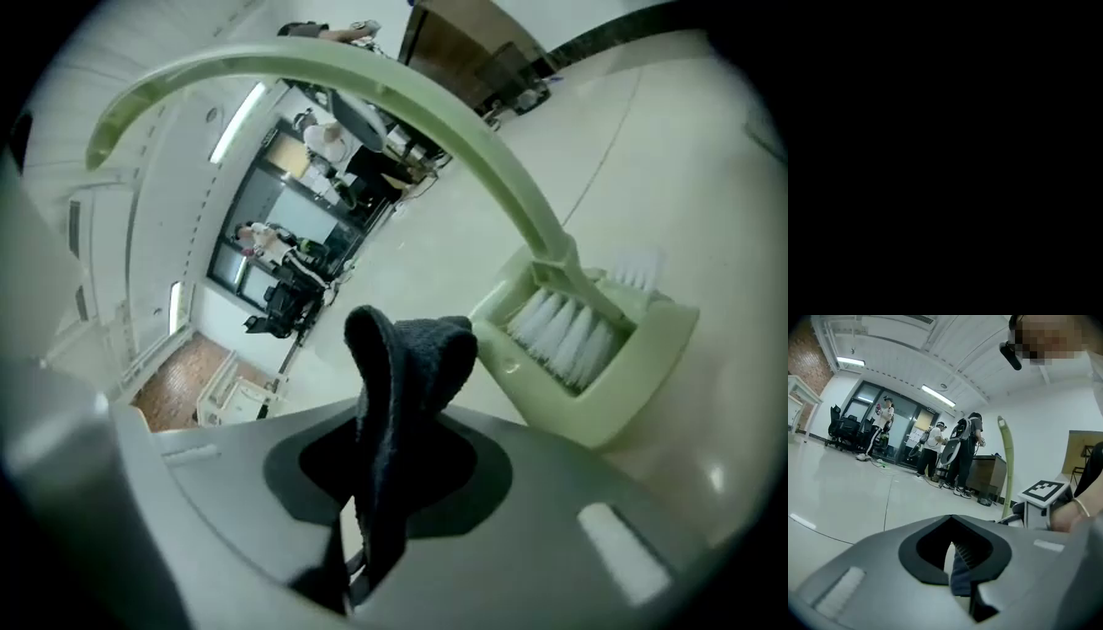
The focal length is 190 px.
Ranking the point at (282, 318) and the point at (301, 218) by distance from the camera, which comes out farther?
For the point at (282, 318) versus the point at (301, 218), the deeper object is the point at (301, 218).

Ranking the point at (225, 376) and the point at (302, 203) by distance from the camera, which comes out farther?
For the point at (225, 376) versus the point at (302, 203), the deeper object is the point at (302, 203).

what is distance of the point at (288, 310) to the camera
Seen from the camera, the point at (288, 310) lies at a depth of 2.60 m.

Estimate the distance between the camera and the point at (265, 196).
Along the camera's viewing axis, the point at (265, 196) is 2.58 m out.

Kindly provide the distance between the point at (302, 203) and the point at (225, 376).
Straight-line distance, the point at (302, 203) to the point at (225, 376): 2.83 m.

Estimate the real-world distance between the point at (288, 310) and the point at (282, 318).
The distance of the point at (288, 310) from the point at (282, 318) is about 0.17 m.

